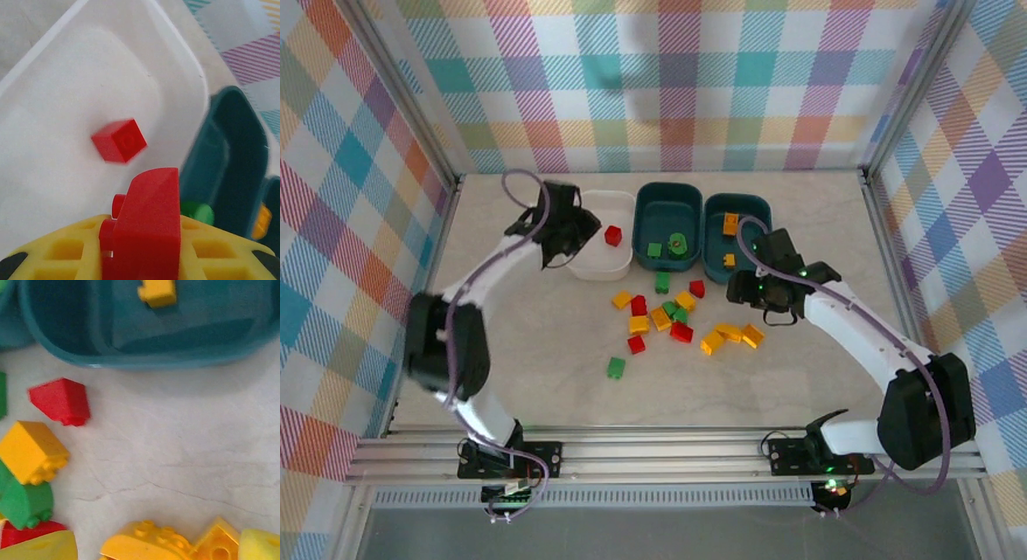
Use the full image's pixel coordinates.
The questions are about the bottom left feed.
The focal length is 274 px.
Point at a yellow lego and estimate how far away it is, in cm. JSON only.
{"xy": [157, 289], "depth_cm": 18.9}
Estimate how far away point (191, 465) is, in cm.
20.3
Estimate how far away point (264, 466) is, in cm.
18.9
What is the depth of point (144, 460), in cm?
21.2
